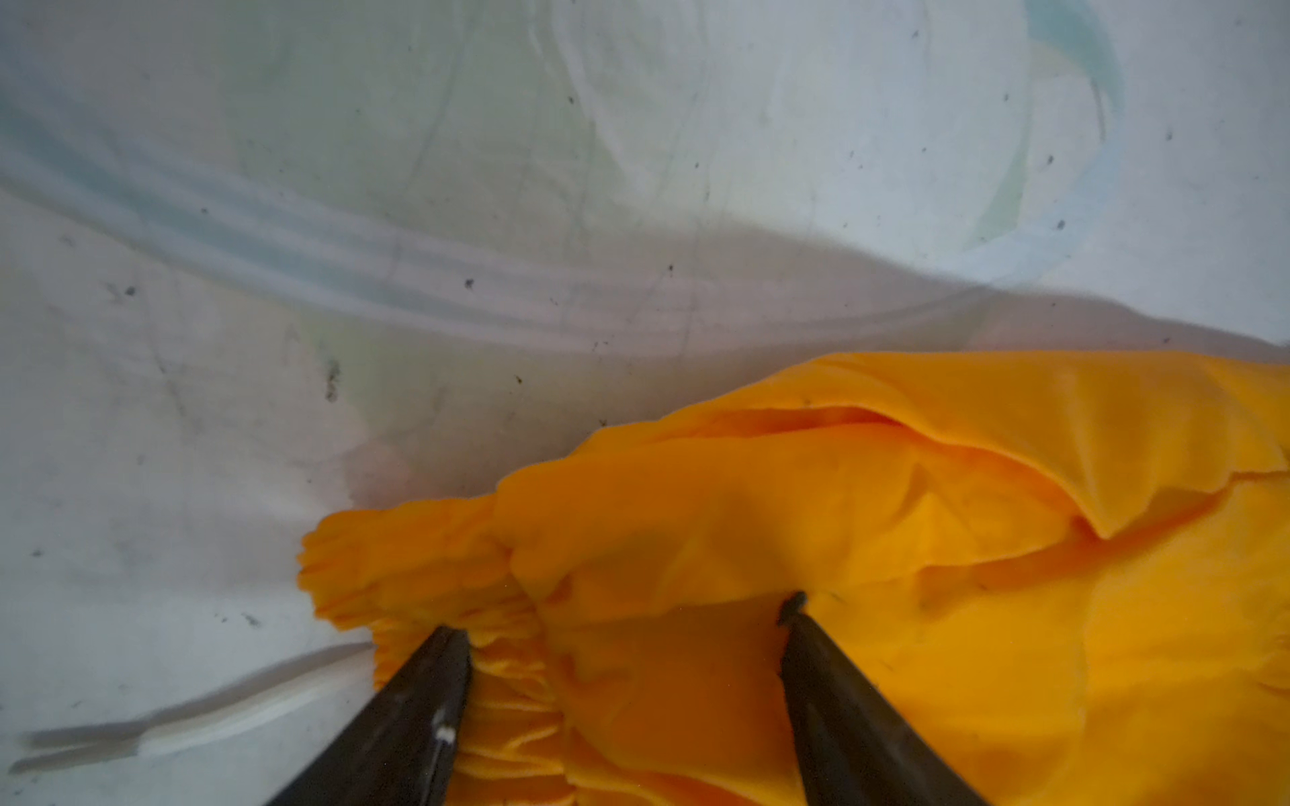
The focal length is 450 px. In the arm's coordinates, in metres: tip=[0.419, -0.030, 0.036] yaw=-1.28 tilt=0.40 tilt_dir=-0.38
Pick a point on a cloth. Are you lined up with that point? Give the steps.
Cloth: at (1086, 631)
Where the gripper would land: (599, 579)
Gap right in the image ≈ 0.118 m
Gap up in the image ≈ -0.010 m
Image right, in the arm's axes = (cos(yaw), sin(yaw)) = (cos(-1.28), sin(-1.28)) = (0.287, -0.958)
Image up, in the arm's axes = (-sin(yaw), cos(yaw)) = (0.958, 0.287)
Move = gap right × image right + gap up × image up = 0.118 × (0.287, -0.958) + (-0.010) × (0.958, 0.287) = (0.024, -0.116) m
Goal = tip + move = (0.419, -0.030) + (0.024, -0.116) = (0.443, -0.146) m
Length of the move = √(0.024² + (-0.116)²) = 0.118 m
Lined up (within 0.02 m)? 0.118 ≥ 0.02, so no
